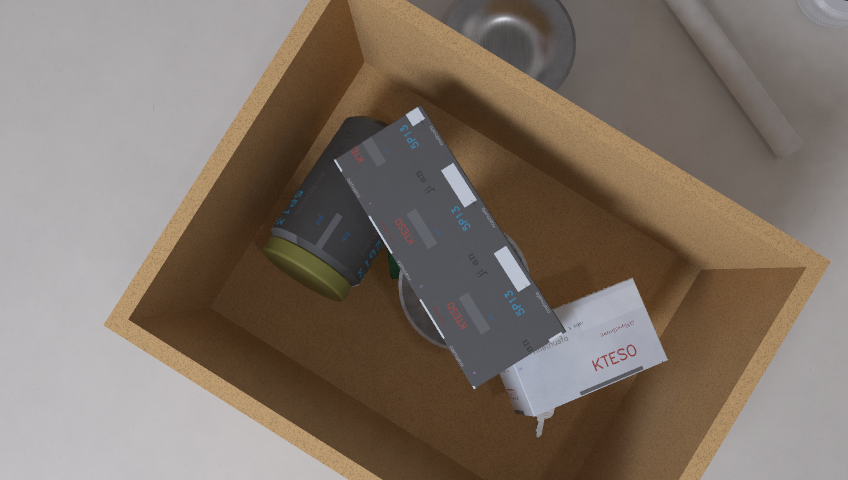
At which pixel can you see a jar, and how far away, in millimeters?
[327, 223], 667 millimeters

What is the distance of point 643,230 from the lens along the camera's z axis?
772 mm

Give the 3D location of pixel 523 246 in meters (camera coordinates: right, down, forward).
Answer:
(0.094, 0.006, 0.786)

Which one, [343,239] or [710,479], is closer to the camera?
[343,239]

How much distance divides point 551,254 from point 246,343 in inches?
11.52

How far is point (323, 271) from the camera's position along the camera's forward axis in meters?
0.67

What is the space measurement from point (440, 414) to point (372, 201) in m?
0.27

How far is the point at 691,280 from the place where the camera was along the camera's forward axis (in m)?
0.79

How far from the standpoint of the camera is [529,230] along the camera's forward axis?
0.79 meters

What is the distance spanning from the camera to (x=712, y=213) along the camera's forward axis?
58.1cm

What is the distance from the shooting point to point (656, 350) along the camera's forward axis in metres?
0.65

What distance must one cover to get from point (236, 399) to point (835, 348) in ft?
1.84

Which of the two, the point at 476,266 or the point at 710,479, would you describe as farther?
the point at 710,479

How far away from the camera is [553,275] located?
78.5cm

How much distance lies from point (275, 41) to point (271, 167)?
0.17 metres

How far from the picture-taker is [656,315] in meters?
0.78

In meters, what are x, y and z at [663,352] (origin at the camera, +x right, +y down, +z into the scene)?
(0.189, 0.089, 0.655)

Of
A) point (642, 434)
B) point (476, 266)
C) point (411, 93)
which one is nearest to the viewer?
point (476, 266)
